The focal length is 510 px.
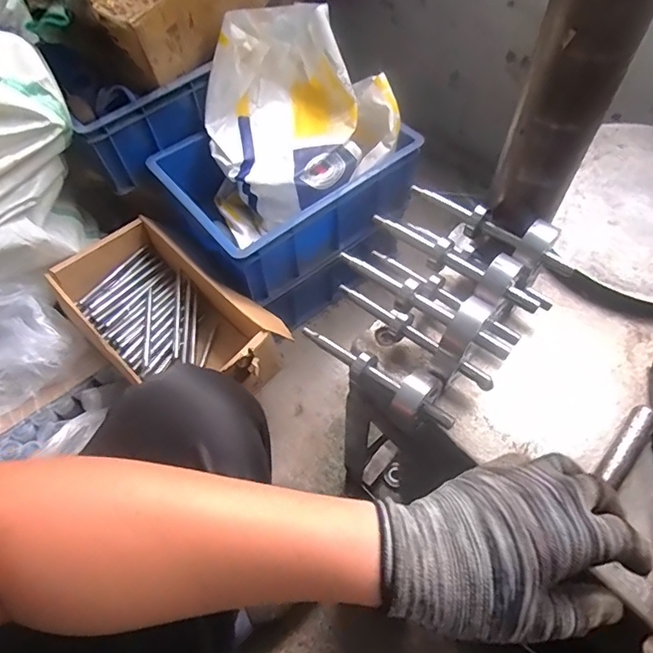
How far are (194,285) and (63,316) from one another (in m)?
0.223

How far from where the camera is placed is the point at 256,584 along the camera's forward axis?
312 millimetres

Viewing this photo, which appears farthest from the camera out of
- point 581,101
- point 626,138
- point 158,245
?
point 158,245

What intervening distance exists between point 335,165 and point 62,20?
45.2 cm

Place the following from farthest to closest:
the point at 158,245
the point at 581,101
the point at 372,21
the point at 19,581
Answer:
the point at 372,21, the point at 158,245, the point at 581,101, the point at 19,581

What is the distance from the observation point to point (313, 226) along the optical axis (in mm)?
846

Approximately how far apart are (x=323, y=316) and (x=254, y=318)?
299 mm

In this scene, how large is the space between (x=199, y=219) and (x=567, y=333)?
531mm

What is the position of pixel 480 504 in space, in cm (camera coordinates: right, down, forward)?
(9.2, 10.7, 30.8)

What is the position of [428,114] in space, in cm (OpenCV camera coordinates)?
(24.7, -51.3, 124.4)

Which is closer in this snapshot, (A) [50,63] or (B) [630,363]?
(B) [630,363]

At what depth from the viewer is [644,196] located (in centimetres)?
56.2

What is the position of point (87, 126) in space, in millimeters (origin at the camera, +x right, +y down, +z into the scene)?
(-373, -312, 803)

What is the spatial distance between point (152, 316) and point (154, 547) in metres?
0.625

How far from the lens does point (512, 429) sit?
45.3 centimetres

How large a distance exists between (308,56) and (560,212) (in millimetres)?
594

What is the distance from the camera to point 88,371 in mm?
855

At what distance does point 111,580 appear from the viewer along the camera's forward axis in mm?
314

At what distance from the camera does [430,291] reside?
0.486 metres

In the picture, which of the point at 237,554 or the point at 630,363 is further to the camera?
the point at 630,363

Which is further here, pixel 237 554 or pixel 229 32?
pixel 229 32

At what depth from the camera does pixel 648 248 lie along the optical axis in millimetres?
526

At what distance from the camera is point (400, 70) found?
1212 millimetres
